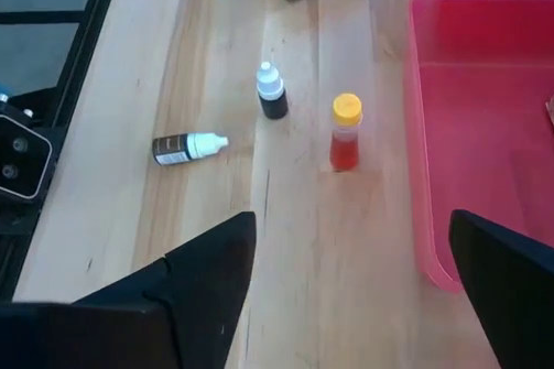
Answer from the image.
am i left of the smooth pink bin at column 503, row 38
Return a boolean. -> true
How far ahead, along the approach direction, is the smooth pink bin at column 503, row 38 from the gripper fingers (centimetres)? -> About 17.9 cm along the axis.
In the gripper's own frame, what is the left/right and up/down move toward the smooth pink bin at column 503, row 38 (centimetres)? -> Move 11.5 cm right and 5.3 cm up.
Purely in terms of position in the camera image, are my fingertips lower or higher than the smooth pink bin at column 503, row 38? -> In the camera image, the fingertips appear lower than the smooth pink bin at column 503, row 38.
